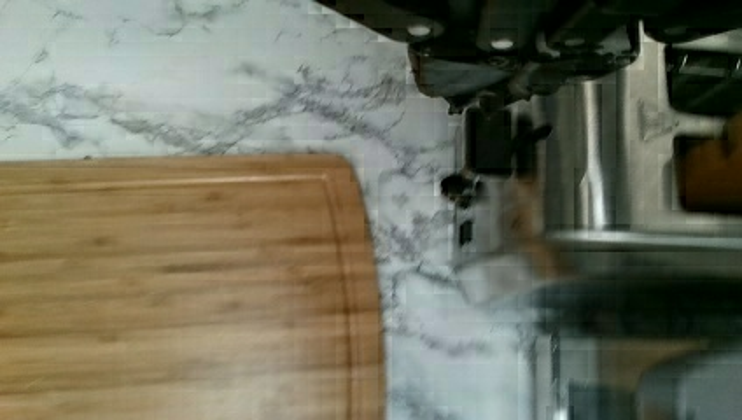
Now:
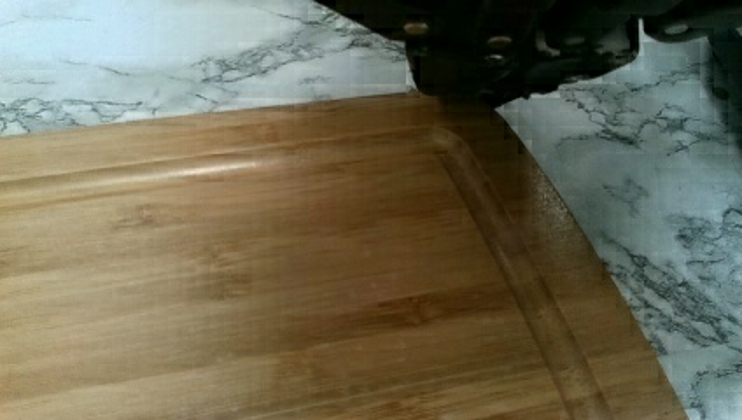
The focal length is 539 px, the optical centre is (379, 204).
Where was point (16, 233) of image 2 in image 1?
[174, 196]
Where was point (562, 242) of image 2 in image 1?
[359, 221]
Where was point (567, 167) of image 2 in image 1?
[381, 184]
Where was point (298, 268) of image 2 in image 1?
[267, 220]
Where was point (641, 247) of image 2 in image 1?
[397, 222]
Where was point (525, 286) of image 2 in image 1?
[341, 235]
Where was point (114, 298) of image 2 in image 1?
[207, 223]
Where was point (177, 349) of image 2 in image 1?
[227, 241]
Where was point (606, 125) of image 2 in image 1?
[404, 166]
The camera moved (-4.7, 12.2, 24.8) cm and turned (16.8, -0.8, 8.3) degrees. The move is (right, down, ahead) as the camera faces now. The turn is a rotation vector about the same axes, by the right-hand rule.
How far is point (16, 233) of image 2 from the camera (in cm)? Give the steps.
Match in image 1: (174, 196)
Lens distortion: small
Corrected for the turn = (174, 196) rotated by (-16.8, 0.8, -8.3) degrees = (186, 388)
Parallax in x = 186 − 16 = 170 px
Pixels from centre = 186 − 379 = -193 px
Depth = (focal length × move right − pixels from centre × move ahead) / parallax = (539 × (-4.7) − (-193) × 24.8) / 170 = (-2533.3 − (-4786.4)) / 170 = 2253.1 / 170 = 13.3 cm
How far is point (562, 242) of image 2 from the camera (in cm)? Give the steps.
Match in image 1: (359, 221)
Lens distortion: small
Corrected for the turn = (359, 221) rotated by (-16.8, 0.8, -8.3) degrees = (380, 387)
Parallax in x = 380 − 562 = -182 px
Pixels from centre = 380 − 379 = 1 px
Depth = (focal length × move right − pixels from centre × move ahead) / parallax = (539 × (-4.7) − 1 × 24.8) / (-182) = (-2533.3 − 24.8) / (-182) = -2558.1 / (-182) = 14.1 cm
